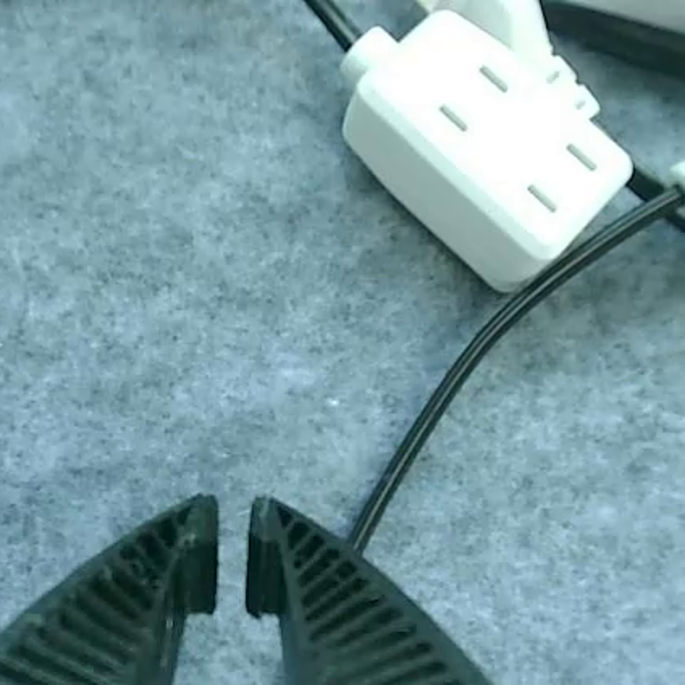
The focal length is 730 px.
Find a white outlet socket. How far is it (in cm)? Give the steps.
Position in the image: (482, 139)
Edges: (362, 37), (578, 237)
Span in pixels = √((578 - 362)² + (237 - 37)²) = 294 px
Actual span ≈ 5.6 cm
Depth = focal length · actual span / span in pixels = 730 · 5.6 / 294 = 13.9 cm
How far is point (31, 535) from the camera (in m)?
0.141
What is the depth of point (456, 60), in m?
0.135
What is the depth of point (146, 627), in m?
0.094
